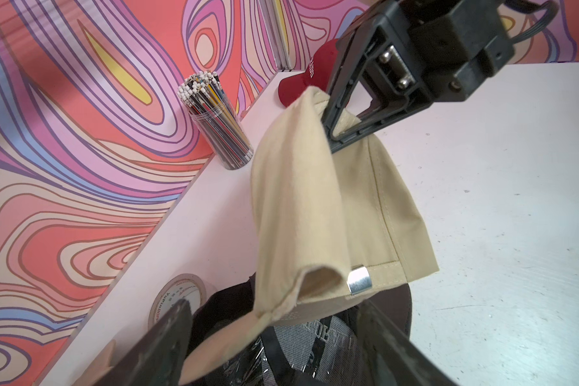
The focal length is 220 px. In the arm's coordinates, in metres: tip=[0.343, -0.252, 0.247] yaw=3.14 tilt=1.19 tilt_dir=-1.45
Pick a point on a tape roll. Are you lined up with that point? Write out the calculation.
Tape roll: at (187, 287)
Spot straight below the gripper: (328, 358)
Gap right in the picture ≈ -0.215 m
Gap up in the picture ≈ 0.095 m
Picture right, in the arm's axes = (cos(yaw), sin(yaw)) = (cos(3.14), sin(3.14)) = (-1.000, 0.002)
Picture up, in the arm's axes = (-sin(yaw), cos(yaw)) = (-0.002, -1.000)
Move = gap right · picture right + gap up · picture up = -0.215 · (-1.000, 0.002) + 0.095 · (-0.002, -1.000) = (0.215, -0.095) m
Goal = tip + move = (0.343, -0.252) + (0.215, -0.095) = (0.558, -0.347) m
Distance to move = √(0.215² + (-0.095)²) = 0.235 m
Lined up (within 0.02 m)? 0.235 ≥ 0.02, so no
